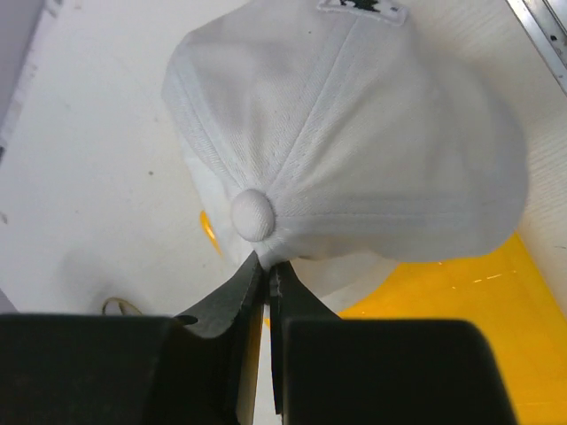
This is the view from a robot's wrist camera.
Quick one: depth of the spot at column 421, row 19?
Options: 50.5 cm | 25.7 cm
25.7 cm
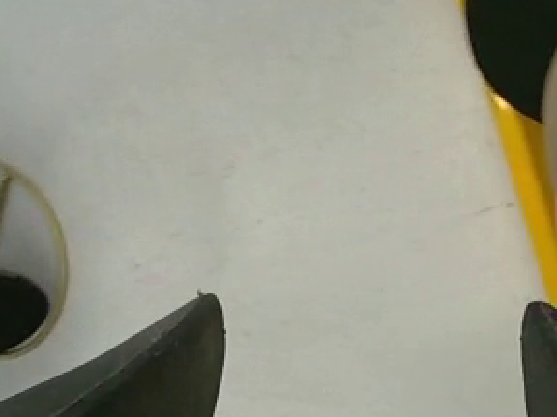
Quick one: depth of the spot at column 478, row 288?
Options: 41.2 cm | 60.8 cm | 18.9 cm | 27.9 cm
41.2 cm
